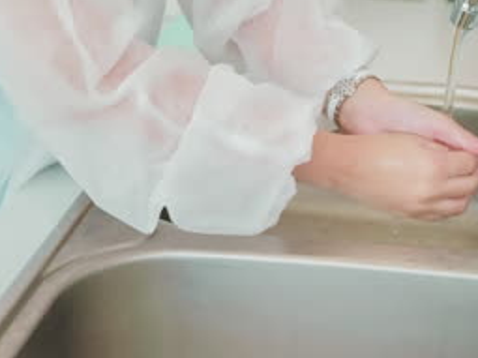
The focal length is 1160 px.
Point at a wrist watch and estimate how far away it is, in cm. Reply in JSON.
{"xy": [343, 94], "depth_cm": 124.7}
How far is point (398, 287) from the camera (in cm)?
112.7
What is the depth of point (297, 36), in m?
1.28
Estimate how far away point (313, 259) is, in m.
1.13
